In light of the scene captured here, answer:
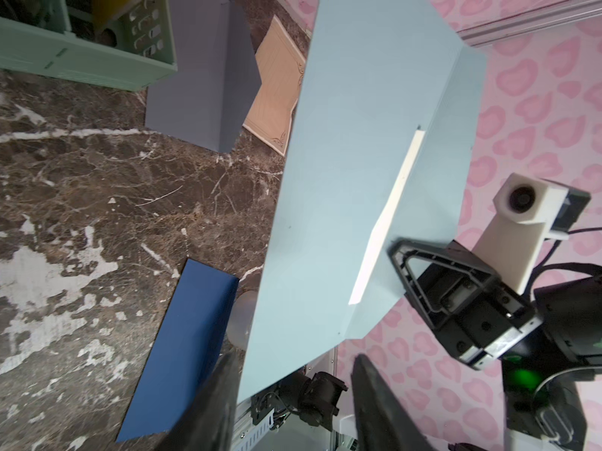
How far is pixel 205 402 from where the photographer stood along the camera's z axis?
0.217 feet

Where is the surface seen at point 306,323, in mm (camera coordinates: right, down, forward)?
(3, 56, 153)

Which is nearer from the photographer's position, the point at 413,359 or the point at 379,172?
the point at 379,172

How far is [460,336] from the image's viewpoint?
0.199m

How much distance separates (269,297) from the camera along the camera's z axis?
0.381 ft

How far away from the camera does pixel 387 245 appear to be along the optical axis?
18.4 centimetres

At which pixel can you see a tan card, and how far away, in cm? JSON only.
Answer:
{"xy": [275, 90], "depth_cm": 49.2}

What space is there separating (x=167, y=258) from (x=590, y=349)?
438mm

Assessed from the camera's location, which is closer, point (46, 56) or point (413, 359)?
point (46, 56)

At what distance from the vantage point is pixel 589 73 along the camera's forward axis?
0.518 metres

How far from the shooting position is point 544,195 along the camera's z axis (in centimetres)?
18.2

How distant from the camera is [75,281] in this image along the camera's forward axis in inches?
10.10

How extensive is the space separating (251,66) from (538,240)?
40.5cm

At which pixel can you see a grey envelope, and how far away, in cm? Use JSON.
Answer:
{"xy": [201, 78], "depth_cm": 35.8}

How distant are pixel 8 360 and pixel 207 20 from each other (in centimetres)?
43.6

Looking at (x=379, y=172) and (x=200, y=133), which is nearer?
(x=379, y=172)

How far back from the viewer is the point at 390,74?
0.108 m

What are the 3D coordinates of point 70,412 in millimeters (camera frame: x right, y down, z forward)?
(-245, 187, 262)

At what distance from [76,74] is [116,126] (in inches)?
2.25
